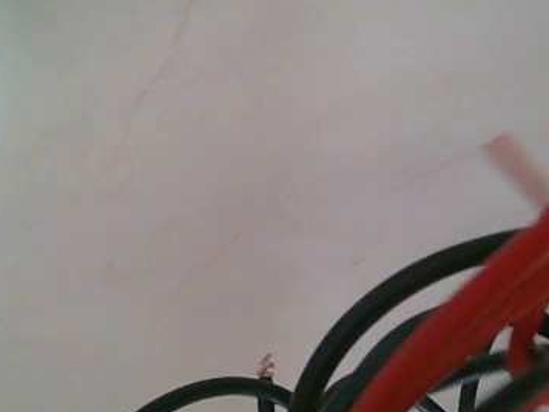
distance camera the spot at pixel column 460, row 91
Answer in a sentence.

The picture puts the spot at pixel column 460, row 91 at a depth of 191 mm.

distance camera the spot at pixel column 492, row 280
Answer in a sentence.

The picture puts the spot at pixel column 492, row 280 at a depth of 68 mm.

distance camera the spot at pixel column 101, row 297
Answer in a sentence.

The picture puts the spot at pixel column 101, row 297 at a depth of 216 mm.

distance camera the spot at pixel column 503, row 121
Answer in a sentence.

The picture puts the spot at pixel column 503, row 121 at a depth of 183 mm.

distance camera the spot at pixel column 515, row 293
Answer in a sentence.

The picture puts the spot at pixel column 515, row 293 at a depth of 69 mm.

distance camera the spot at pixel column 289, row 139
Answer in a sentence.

The picture puts the spot at pixel column 289, row 139 at a depth of 208 mm.

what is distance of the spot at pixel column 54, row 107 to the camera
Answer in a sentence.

In this image, the depth of the spot at pixel column 54, row 107 is roughly 251 mm.

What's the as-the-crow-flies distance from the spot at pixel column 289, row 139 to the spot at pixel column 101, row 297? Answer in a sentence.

Measured point to point, the spot at pixel column 289, row 139 and the spot at pixel column 101, row 297 are 87 mm apart.

